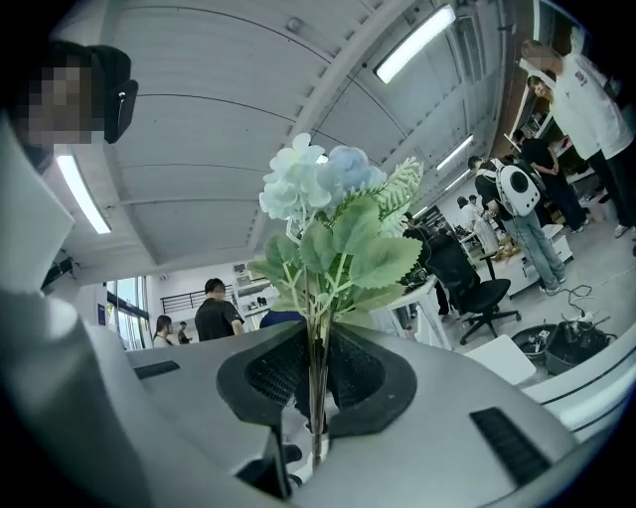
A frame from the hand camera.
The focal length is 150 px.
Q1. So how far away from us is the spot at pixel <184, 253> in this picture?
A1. Roughly 7.5 ft from the viewpoint.

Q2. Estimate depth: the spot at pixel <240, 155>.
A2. It's about 4.7 ft away.

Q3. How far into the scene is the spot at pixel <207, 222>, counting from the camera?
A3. That's 6.7 ft.

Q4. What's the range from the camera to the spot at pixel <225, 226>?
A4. 7.6 ft or so.

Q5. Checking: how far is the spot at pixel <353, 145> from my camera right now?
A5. 6.4 ft, roughly.

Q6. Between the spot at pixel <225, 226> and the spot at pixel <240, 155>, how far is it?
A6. Just about 4.4 ft.

